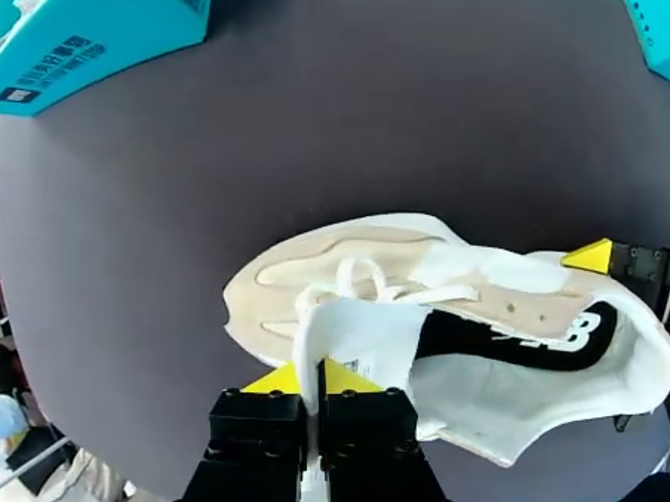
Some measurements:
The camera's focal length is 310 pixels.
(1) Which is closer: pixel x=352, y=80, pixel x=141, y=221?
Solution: Pixel x=352, y=80.
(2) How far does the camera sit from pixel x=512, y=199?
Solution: Roughly 191 mm.
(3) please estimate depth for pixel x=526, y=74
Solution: Roughly 171 mm.
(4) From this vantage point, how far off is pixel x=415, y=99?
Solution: Roughly 192 mm.
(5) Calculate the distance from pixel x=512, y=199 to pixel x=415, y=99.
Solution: Roughly 95 mm.
